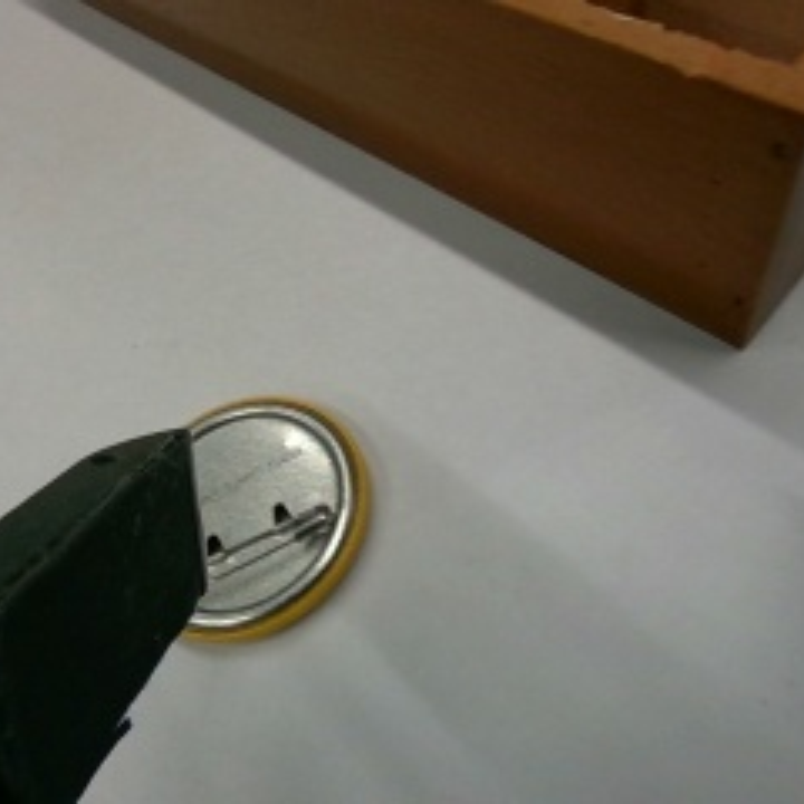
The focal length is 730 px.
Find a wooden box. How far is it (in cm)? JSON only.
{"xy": [675, 132], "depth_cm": 10.0}
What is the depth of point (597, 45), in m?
0.097
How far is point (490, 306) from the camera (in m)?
0.141
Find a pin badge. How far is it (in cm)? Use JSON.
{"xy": [279, 474], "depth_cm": 12.6}
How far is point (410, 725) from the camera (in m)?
0.105
